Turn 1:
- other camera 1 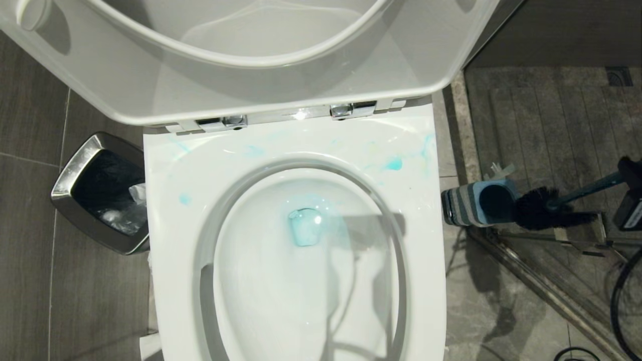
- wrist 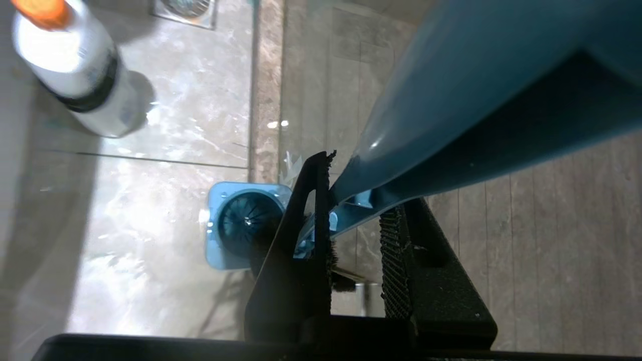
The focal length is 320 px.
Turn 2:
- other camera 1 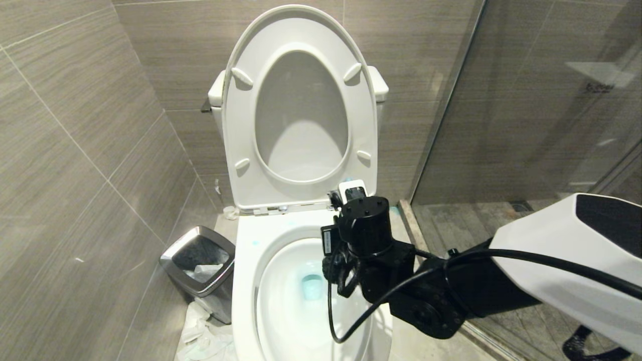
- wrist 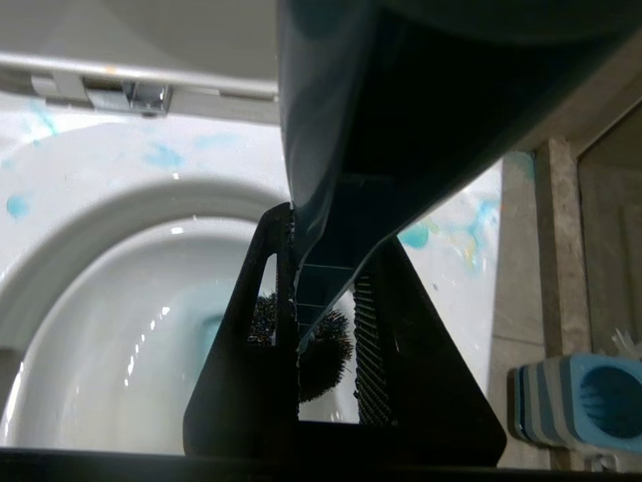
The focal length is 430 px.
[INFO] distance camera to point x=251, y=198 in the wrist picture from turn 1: 37.5 cm
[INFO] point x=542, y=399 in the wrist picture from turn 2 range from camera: 57.7 cm
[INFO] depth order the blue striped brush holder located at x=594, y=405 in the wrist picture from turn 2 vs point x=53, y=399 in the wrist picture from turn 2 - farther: the blue striped brush holder located at x=594, y=405 in the wrist picture from turn 2
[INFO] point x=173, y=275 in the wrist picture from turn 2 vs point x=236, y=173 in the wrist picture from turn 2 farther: point x=173, y=275 in the wrist picture from turn 2
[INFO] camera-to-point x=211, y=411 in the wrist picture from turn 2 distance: 7.1 cm
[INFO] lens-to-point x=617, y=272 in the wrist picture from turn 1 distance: 85.4 cm
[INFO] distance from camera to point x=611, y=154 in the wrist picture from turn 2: 73.8 cm
